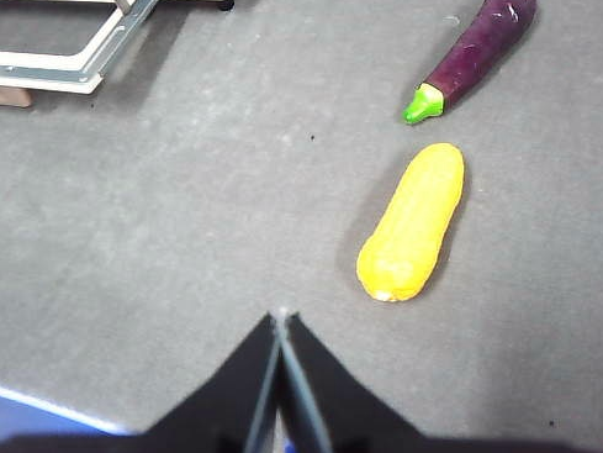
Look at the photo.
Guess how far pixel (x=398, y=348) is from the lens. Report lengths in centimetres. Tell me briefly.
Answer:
The z-distance from the camera to pixel (x=398, y=348) is 35.7 centimeters.
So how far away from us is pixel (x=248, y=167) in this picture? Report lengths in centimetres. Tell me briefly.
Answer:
From the lens, pixel (x=248, y=167) is about 45.3 centimeters away.
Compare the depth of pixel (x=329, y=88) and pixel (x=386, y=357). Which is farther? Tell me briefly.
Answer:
Between pixel (x=329, y=88) and pixel (x=386, y=357), the one lying at greater depth is pixel (x=329, y=88).
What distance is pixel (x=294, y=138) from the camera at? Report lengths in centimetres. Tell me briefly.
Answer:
The distance from the camera to pixel (x=294, y=138) is 46.3 centimeters.
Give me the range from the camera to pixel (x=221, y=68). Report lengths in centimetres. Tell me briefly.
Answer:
From the viewpoint of this photo, pixel (x=221, y=68) is 52.2 centimeters away.
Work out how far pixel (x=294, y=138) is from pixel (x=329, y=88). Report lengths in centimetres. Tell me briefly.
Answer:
Measured point to point, pixel (x=294, y=138) and pixel (x=329, y=88) are 6.4 centimeters apart.
